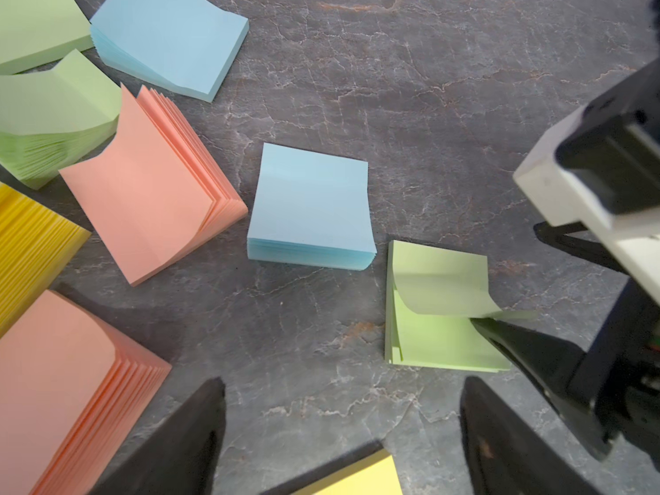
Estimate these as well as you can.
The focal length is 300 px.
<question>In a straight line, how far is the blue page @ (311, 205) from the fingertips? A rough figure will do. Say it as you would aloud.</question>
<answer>twelve centimetres</answer>
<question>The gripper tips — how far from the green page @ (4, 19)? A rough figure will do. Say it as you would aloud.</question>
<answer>twenty-nine centimetres</answer>
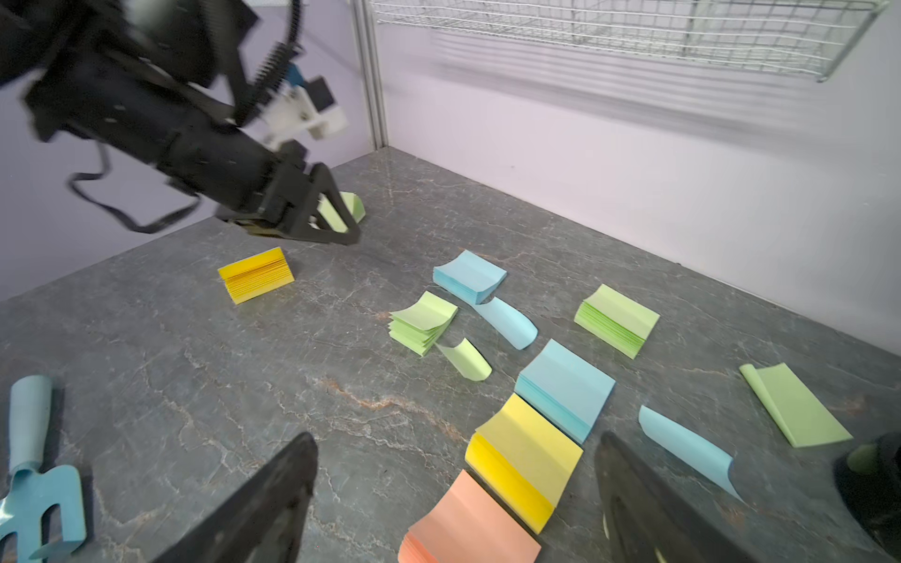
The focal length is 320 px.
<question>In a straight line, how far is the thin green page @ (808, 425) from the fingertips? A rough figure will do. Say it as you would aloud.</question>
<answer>forty-two centimetres</answer>
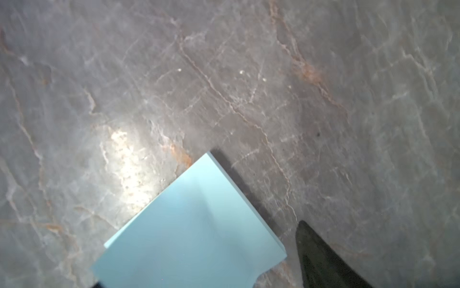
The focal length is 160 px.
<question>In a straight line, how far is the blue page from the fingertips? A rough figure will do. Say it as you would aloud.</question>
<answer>three centimetres</answer>
